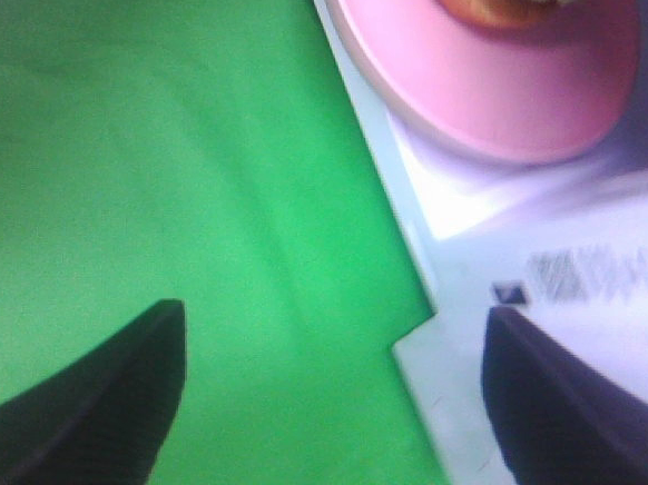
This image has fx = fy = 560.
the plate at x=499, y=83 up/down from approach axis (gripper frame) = 21 millimetres up
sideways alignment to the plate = 90 millimetres right
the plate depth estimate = 304 millimetres
